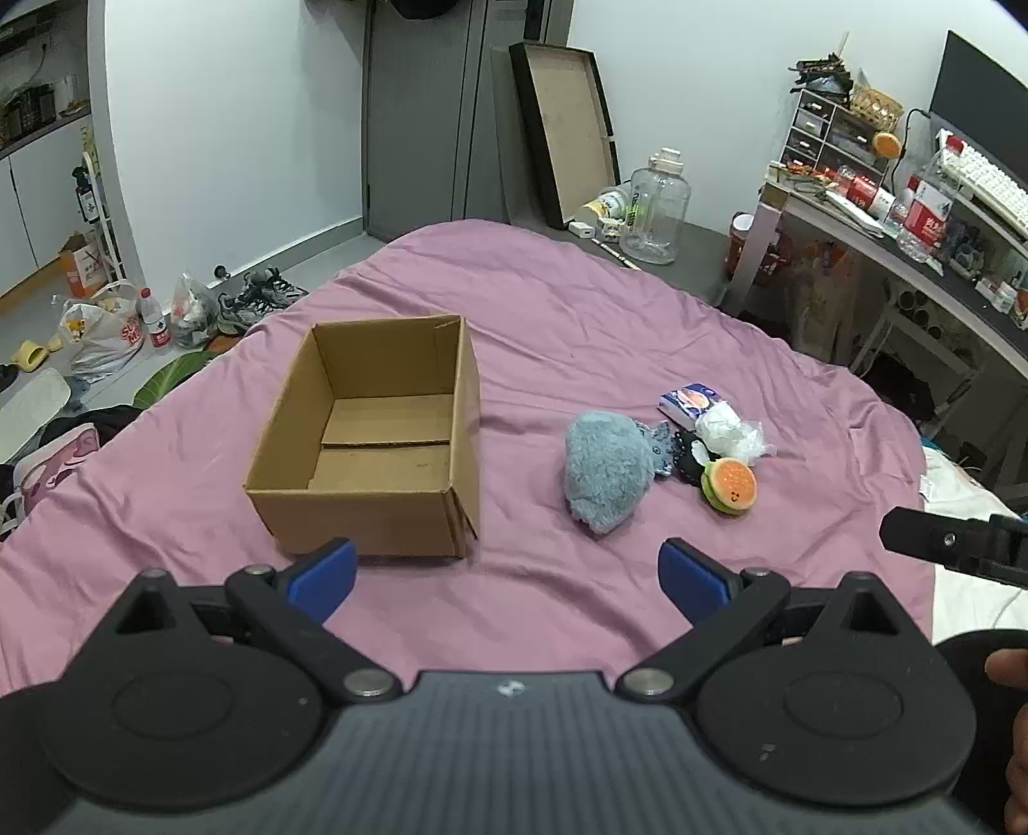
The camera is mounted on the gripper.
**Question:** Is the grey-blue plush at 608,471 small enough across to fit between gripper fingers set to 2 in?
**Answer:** No

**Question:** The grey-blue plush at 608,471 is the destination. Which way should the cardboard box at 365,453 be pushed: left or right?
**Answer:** Right

